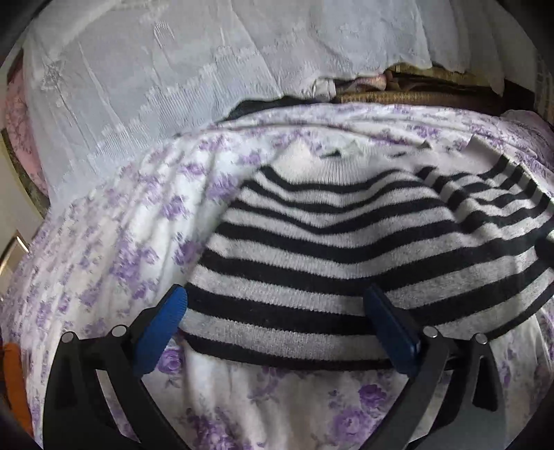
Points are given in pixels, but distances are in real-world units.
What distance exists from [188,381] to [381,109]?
0.455 metres

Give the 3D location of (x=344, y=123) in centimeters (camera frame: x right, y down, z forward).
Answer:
(11.8, -17.6, 31.5)

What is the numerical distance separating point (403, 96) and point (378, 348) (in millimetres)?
620

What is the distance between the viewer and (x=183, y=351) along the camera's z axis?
4.75 inches

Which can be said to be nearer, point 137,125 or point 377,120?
point 377,120

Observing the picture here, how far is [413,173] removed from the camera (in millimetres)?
179

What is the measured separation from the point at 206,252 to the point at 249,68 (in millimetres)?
530

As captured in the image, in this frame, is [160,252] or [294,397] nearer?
[294,397]

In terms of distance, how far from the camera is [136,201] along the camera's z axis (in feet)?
0.984

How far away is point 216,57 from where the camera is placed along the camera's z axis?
1.356ft

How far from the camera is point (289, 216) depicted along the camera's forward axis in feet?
0.589

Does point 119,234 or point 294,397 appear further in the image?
point 119,234

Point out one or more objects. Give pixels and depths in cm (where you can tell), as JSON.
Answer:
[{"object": "black-and-white striped knit sweater", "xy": [329, 242], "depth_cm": 15.4}, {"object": "purple-flowered sheet", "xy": [114, 249]}, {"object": "white lace cloth", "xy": [173, 76]}]

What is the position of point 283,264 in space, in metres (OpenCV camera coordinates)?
(0.006, 0.024, 0.140)

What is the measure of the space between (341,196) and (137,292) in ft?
0.684

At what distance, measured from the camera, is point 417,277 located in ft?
0.345

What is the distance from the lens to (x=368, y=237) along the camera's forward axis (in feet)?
0.470

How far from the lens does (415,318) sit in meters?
0.092
